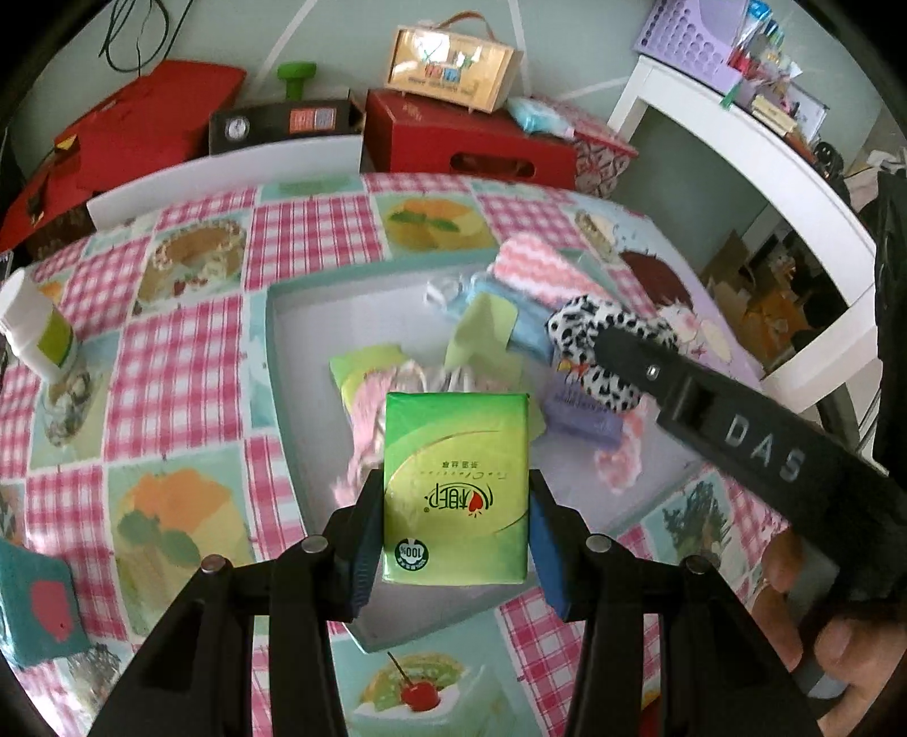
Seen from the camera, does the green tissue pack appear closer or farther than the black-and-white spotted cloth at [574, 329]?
closer

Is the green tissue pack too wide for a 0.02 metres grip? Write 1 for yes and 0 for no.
1

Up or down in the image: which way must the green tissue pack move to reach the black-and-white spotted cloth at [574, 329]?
up

